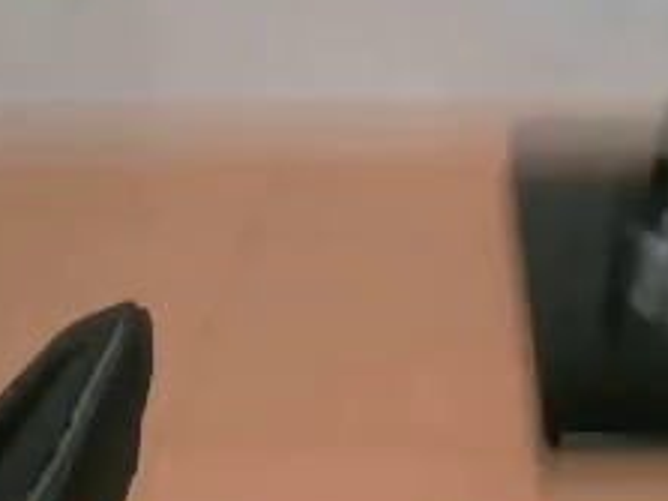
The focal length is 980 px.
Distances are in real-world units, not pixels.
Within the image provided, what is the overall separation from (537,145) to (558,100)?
10.5 centimetres

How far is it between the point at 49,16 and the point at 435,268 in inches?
18.74

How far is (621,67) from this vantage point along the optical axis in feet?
2.908

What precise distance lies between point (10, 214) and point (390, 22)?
36.7 centimetres

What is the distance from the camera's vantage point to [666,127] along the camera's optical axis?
2.606 ft

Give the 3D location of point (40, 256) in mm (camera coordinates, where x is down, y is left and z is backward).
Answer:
(6, 187, -664)

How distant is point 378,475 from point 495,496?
5.7 centimetres

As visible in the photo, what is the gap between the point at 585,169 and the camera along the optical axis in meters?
0.725

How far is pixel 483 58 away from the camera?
0.895 metres

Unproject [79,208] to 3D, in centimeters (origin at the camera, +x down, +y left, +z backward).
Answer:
(-2.7, 17.5, -72.2)

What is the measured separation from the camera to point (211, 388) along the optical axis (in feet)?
1.727

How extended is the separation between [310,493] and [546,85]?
1.830 ft

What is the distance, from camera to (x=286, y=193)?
0.724 metres

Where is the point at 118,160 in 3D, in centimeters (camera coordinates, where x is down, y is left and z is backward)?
(-6.7, 16.2, -79.0)

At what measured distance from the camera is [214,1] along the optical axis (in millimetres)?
891

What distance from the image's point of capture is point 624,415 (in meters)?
0.482

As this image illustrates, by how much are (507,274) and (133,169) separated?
12.36 inches

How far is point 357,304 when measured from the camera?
588mm
